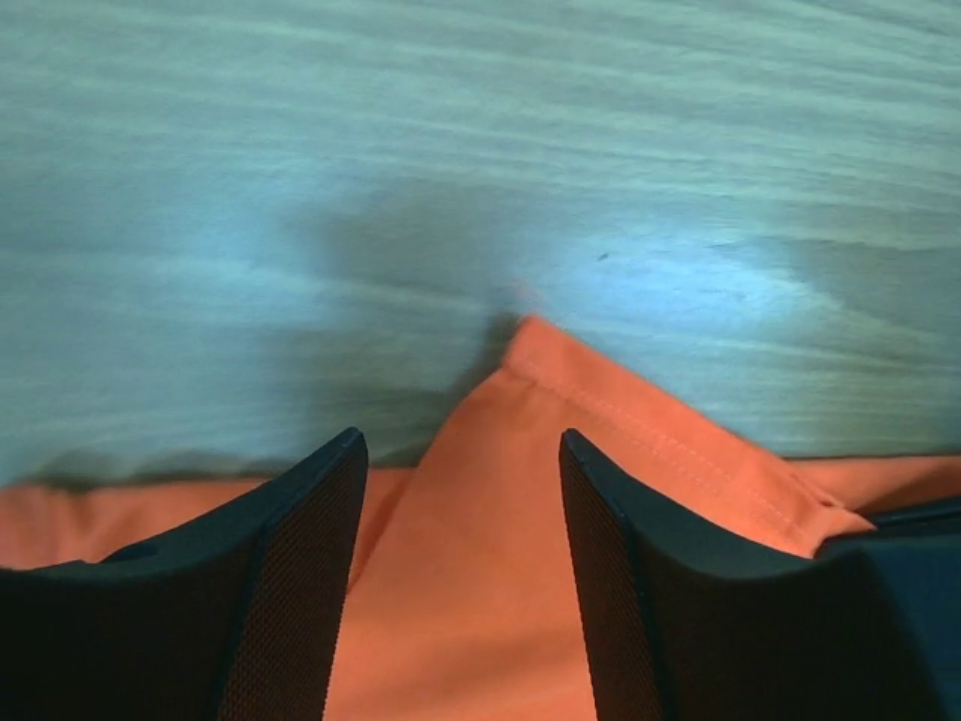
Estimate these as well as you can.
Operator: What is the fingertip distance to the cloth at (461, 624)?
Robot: 67mm
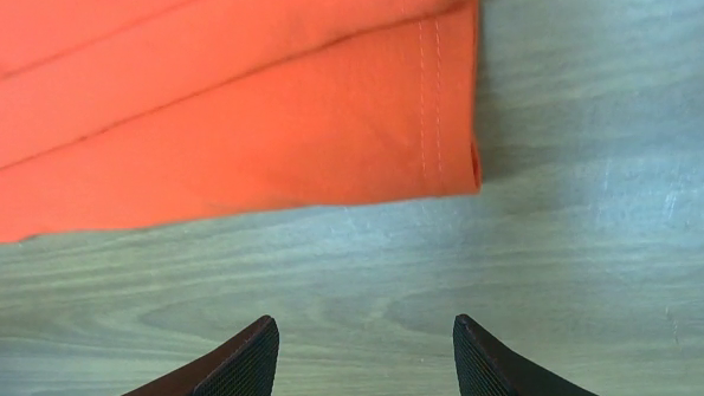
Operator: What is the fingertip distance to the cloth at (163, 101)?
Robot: 137mm
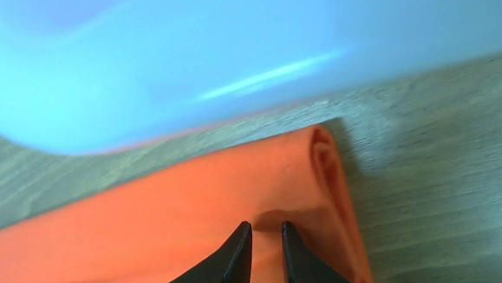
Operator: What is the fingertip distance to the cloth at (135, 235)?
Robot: 91mm
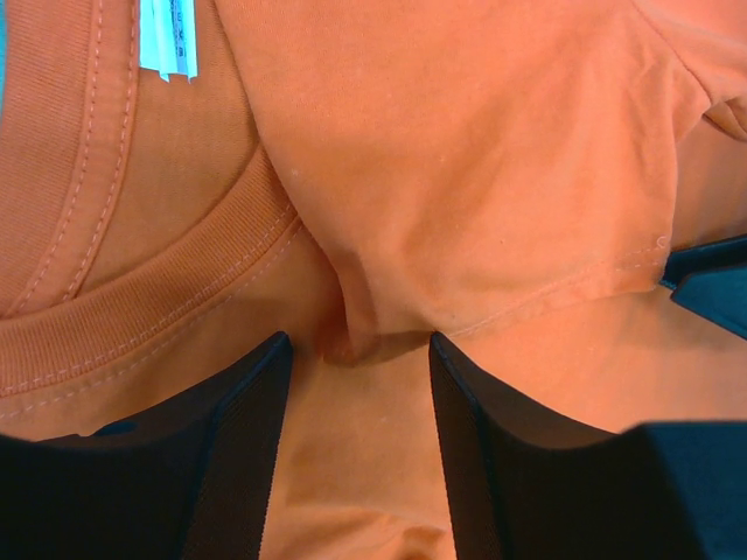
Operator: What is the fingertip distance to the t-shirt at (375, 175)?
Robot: 54mm
